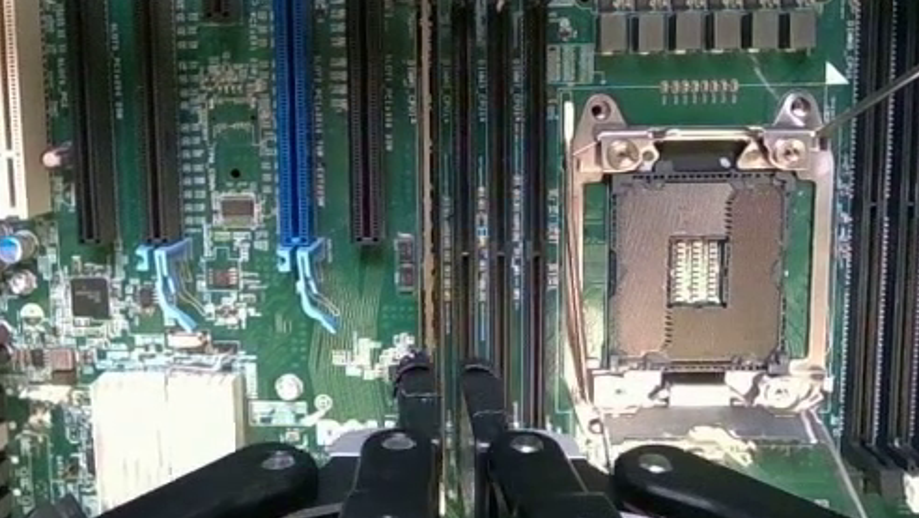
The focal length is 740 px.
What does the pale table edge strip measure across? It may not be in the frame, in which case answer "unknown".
unknown
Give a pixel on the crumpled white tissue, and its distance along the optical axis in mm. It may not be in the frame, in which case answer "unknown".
unknown
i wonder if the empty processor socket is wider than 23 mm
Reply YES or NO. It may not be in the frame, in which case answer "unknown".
YES
